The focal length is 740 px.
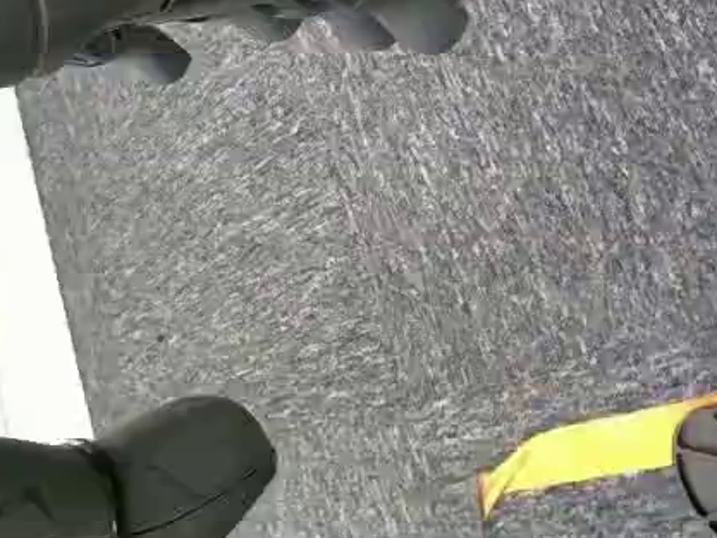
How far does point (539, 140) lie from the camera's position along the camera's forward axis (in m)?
0.629

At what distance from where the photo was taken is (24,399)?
1.091 m

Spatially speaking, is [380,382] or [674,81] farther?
[380,382]

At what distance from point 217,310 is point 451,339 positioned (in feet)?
1.082

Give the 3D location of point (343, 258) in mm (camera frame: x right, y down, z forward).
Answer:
(-18, -11, 772)

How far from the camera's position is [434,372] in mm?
718

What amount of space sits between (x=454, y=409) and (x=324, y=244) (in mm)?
215

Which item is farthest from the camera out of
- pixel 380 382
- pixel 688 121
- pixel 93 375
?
pixel 93 375

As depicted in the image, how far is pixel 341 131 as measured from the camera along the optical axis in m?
0.756

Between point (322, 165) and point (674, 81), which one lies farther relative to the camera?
point (322, 165)

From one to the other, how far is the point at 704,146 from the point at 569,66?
0.396 ft

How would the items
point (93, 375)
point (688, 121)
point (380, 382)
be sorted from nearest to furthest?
point (688, 121)
point (380, 382)
point (93, 375)

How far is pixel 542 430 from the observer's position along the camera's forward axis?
657 millimetres

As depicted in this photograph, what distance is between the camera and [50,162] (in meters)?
1.121

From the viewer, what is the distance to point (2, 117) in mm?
1165

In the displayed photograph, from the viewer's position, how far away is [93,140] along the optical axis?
1.035m

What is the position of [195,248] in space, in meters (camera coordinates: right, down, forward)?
(-0.208, -0.026, 0.916)

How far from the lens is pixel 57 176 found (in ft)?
3.639

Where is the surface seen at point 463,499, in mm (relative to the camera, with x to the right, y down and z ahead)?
(95, 214, 714)

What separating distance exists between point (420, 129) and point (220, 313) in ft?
1.180

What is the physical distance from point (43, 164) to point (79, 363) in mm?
325

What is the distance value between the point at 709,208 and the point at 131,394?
0.782 metres

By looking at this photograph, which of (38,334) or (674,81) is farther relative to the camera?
(38,334)
